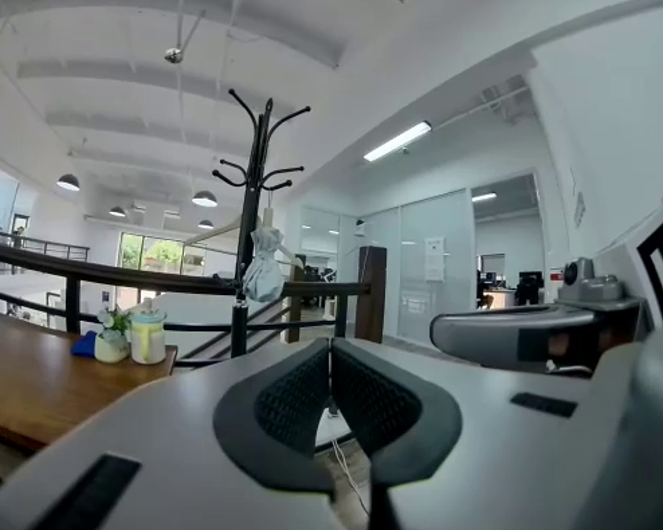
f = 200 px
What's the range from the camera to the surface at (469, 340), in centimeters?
Approx. 10 centimeters.
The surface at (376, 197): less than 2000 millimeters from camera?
No.
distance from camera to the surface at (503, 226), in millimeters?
Approx. 3818 millimeters.
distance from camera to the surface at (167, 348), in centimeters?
Approx. 68 centimeters.
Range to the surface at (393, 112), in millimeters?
Approx. 1202 millimeters.
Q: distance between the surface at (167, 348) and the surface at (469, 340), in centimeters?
Approx. 100 centimeters.
